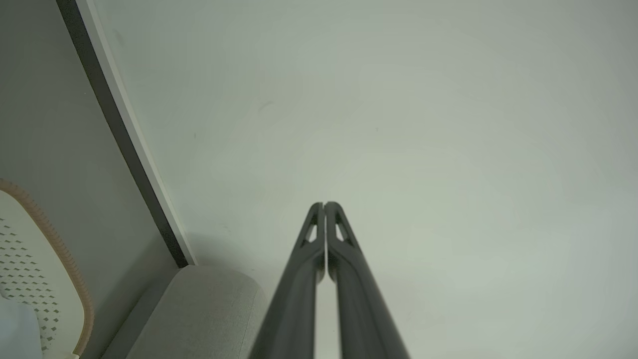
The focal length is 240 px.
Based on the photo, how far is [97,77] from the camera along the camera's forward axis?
0.408 meters

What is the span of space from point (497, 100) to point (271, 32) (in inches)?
15.75

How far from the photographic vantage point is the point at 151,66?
0.409 meters

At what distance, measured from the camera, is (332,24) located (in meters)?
0.371

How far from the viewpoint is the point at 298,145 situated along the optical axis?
0.478 metres

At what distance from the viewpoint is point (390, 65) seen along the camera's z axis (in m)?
0.400

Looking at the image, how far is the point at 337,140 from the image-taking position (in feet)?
1.544

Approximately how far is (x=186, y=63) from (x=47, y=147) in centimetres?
24.4

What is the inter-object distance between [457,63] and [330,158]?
0.885 feet

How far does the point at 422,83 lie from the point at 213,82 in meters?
0.361

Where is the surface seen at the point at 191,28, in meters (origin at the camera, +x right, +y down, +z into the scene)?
(-0.204, -0.259, 0.378)

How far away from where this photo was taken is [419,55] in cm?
38.8

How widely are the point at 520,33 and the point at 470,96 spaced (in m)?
0.111

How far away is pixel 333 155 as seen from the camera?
487 millimetres

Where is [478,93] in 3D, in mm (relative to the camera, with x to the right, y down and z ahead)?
(277, -168, 415)

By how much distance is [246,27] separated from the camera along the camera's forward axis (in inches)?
14.83

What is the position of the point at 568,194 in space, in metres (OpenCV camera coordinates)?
(0.549, 0.008, 0.512)

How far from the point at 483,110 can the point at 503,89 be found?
4.3 cm
